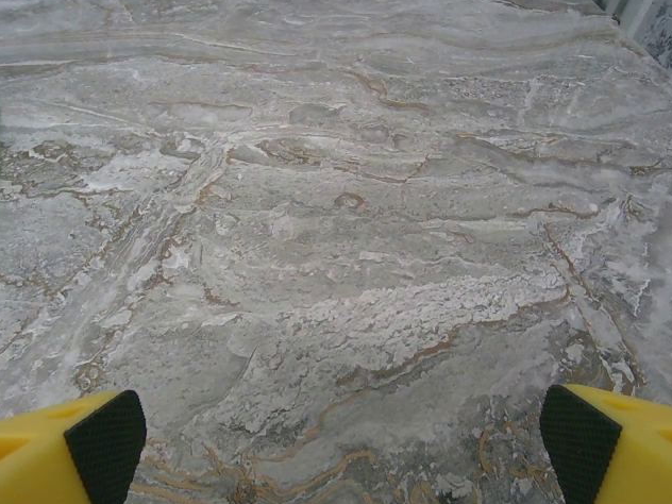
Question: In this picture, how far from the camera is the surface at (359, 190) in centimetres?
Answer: 21.8

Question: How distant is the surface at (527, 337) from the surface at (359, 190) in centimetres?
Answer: 10.6

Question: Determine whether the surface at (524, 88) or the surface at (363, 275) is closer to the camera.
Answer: surface at (363, 275)

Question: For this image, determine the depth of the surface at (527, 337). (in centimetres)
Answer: 16.7

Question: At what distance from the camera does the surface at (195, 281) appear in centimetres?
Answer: 18.4

